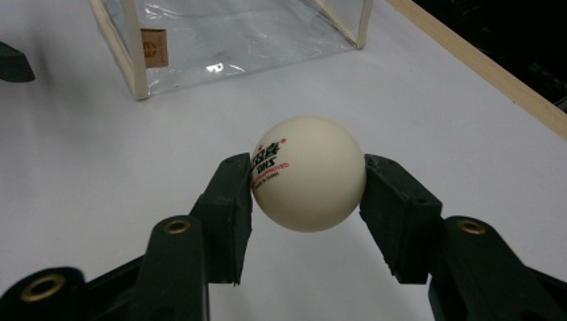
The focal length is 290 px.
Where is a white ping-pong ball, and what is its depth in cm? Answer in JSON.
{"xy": [308, 183], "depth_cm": 7.1}
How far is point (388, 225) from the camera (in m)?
0.08
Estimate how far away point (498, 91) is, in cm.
32.8
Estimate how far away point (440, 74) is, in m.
0.33
